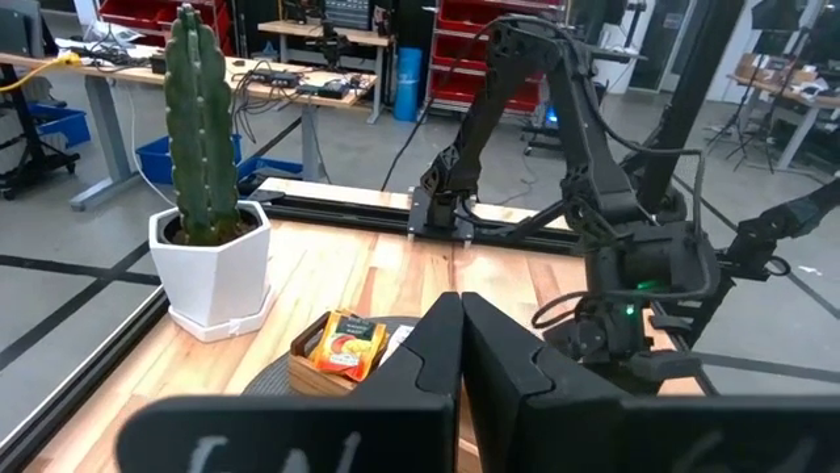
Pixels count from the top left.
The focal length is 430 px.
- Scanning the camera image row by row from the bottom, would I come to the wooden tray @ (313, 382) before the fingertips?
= yes
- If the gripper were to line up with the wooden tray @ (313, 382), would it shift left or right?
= left
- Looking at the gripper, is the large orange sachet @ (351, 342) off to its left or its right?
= left
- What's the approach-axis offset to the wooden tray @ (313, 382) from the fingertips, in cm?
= 28.3
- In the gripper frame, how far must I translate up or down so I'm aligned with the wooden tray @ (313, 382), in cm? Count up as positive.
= -24.7
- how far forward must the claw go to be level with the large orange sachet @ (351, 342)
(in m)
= 0.309
